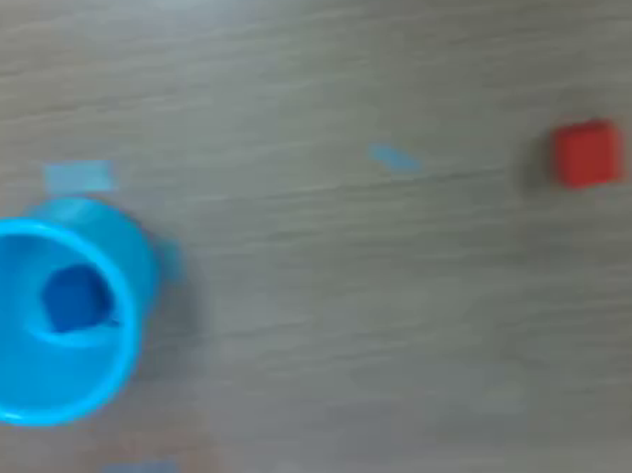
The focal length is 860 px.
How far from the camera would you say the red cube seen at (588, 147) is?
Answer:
Roughly 40.2 cm
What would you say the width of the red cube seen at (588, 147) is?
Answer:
Roughly 3.0 cm
